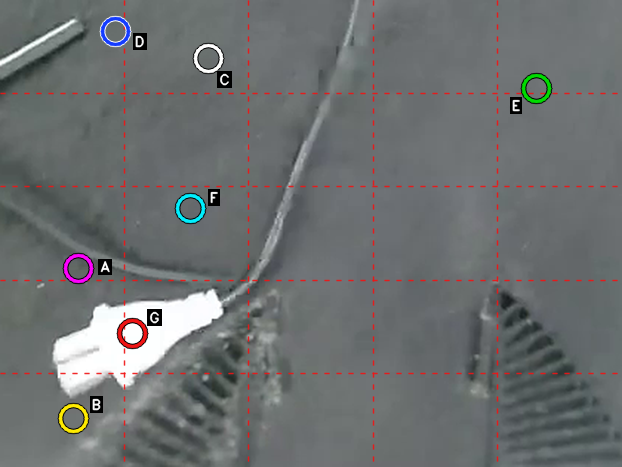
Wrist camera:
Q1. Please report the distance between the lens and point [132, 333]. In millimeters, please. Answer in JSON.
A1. {"result_mm": 226}

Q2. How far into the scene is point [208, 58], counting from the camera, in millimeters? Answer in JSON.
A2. {"result_mm": 215}

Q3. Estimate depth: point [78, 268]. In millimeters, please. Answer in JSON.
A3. {"result_mm": 218}

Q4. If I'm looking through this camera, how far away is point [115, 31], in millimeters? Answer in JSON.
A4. {"result_mm": 207}

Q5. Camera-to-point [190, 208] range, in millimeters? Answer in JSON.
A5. {"result_mm": 223}

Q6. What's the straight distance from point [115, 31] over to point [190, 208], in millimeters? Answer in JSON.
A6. {"result_mm": 59}

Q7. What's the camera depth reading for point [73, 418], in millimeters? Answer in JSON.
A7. {"result_mm": 228}

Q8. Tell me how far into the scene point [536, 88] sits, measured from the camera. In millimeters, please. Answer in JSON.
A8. {"result_mm": 246}

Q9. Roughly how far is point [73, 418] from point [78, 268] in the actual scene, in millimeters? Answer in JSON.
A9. {"result_mm": 51}

